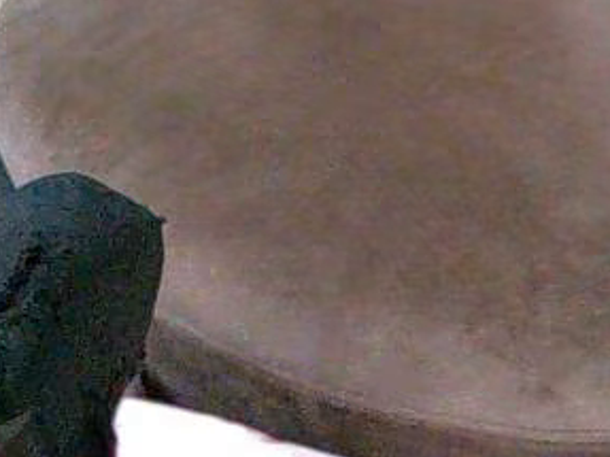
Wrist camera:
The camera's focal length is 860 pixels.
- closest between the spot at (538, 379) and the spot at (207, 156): spot at (538, 379)
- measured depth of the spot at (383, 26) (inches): 22.7
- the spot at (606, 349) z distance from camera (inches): 16.0
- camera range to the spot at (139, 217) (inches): 3.9
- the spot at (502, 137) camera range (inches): 19.3
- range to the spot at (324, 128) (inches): 20.2
